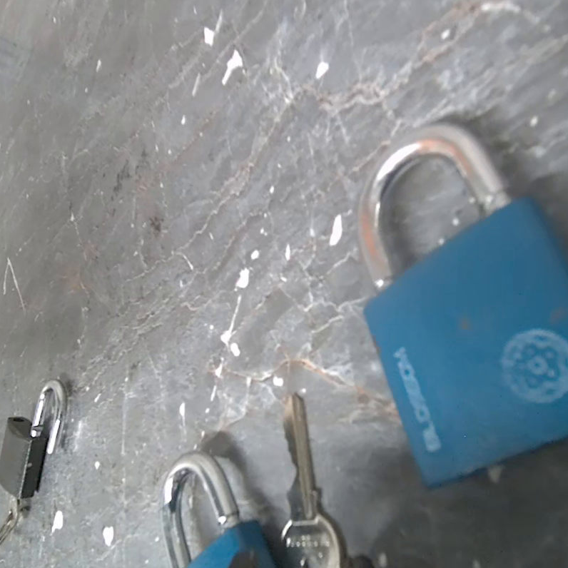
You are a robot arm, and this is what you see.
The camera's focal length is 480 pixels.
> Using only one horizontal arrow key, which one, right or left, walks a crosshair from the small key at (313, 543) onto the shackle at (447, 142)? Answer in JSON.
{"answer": "right"}
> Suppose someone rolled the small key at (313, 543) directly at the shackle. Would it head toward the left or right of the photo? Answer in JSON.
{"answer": "right"}
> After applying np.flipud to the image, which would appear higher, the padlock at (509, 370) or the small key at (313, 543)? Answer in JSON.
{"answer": "the small key"}
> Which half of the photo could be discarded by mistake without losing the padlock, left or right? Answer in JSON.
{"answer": "left"}
